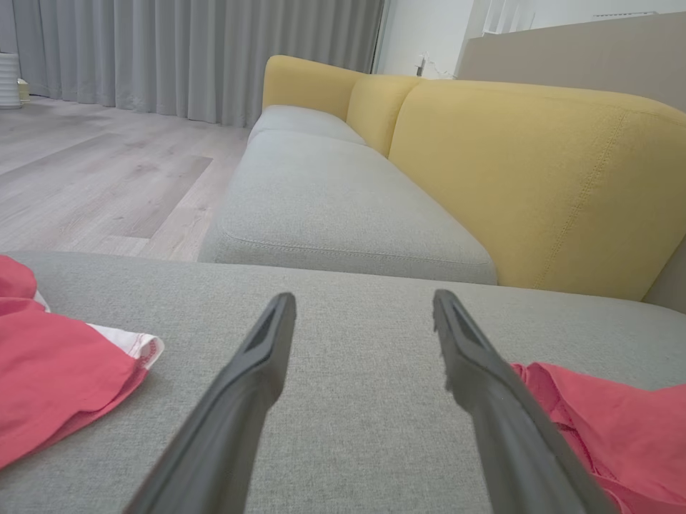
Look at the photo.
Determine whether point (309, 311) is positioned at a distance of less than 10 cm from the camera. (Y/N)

N

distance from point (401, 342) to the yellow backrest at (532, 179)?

52.9 cm

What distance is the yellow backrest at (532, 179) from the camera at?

67.0 cm

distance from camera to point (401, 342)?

31.6 cm

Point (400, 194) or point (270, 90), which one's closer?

Point (400, 194)

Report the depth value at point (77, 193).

142.1 cm

